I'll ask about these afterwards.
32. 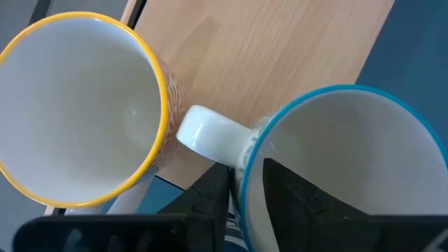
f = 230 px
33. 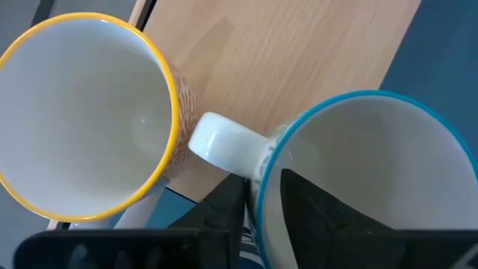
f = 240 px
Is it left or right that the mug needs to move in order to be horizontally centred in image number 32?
left

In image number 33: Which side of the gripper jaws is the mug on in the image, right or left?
right

